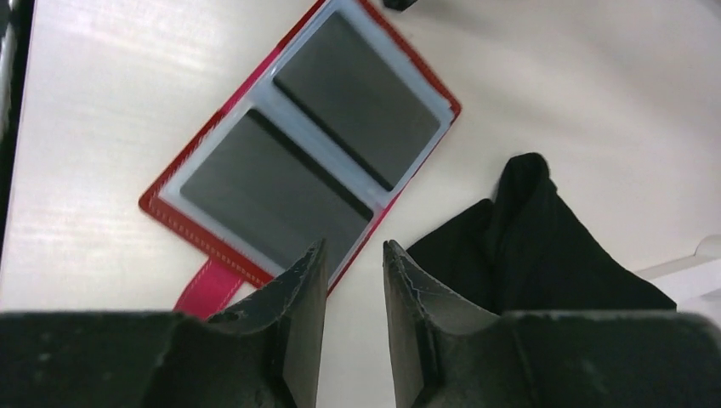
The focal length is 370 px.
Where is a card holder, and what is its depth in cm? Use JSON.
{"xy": [289, 176], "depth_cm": 18.3}
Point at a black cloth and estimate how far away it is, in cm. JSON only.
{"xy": [514, 254], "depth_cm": 23.1}
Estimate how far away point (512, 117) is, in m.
0.254
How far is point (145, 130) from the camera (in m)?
0.165
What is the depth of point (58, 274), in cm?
15.5
